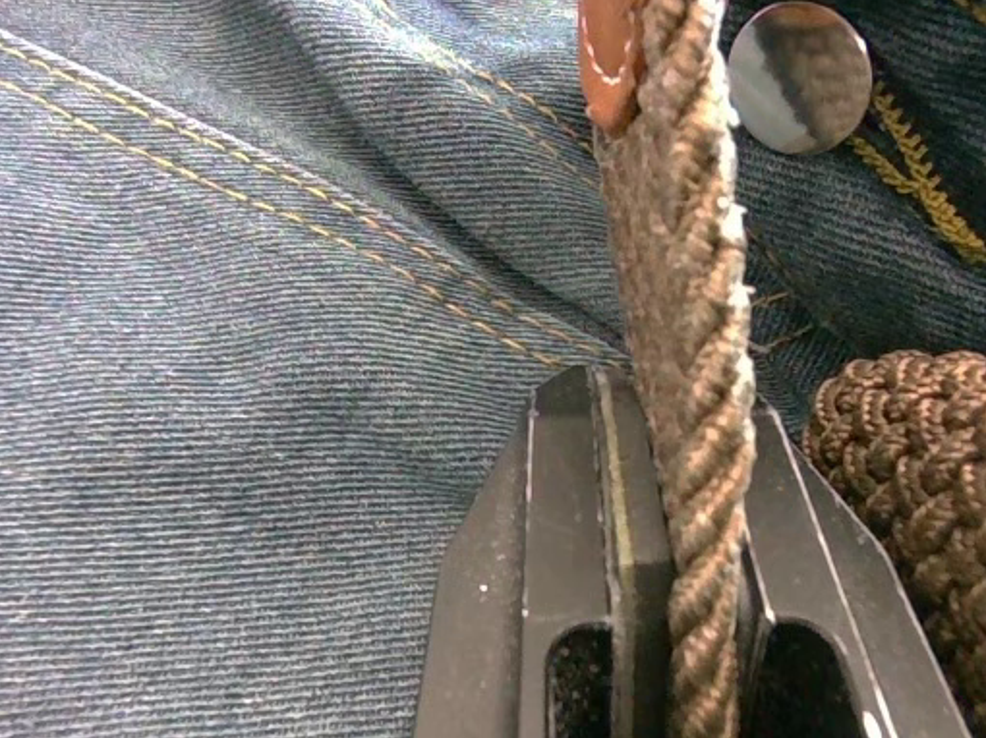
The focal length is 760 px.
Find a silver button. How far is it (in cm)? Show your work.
Pixel: (801, 66)
Edges: (800, 2), (800, 153)
Apparent size = 153 − 2 = 151 px
True size ≈ 1.6 cm
Distance from the camera = focal length × true size / apparent size = 760 × 1.6 / 151 = 8.1 cm
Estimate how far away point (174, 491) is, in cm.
8.2
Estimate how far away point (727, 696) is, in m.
0.06
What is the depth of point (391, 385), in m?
0.09
